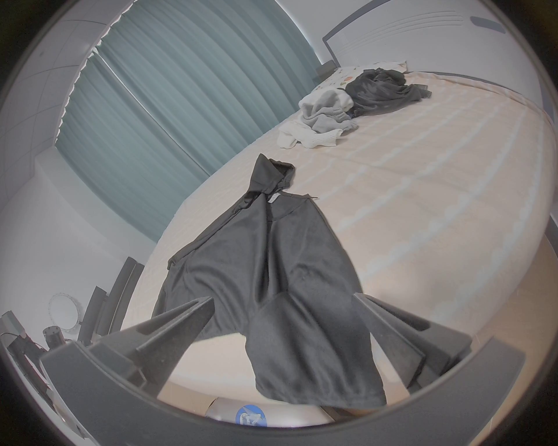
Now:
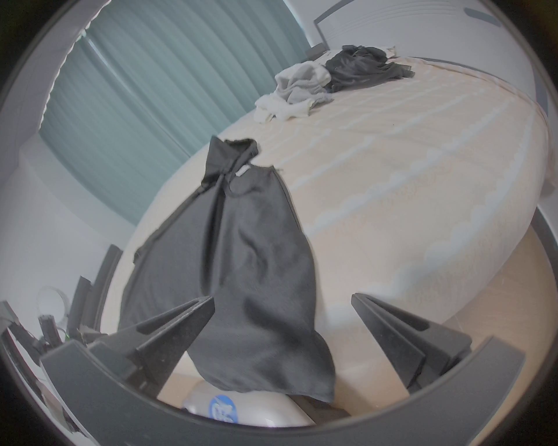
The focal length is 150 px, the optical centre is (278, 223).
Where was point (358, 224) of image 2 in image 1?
[405, 271]
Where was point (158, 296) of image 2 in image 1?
hidden
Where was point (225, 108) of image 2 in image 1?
[242, 128]
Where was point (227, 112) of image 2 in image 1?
[245, 133]
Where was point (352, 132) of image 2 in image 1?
[388, 171]
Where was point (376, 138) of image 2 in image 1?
[411, 179]
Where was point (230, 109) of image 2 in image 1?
[247, 129]
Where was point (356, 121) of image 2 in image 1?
[388, 157]
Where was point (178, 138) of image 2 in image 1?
[197, 157]
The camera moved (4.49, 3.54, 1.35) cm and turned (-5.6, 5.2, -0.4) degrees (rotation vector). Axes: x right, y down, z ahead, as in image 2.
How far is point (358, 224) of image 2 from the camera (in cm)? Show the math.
Match in image 1: (405, 271)
Lens distortion: too large to triangulate
Estimated depth: about 11.8 cm
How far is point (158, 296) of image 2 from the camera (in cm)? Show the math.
Match in image 1: hidden, so can't triangulate
Estimated depth: about 21.0 cm
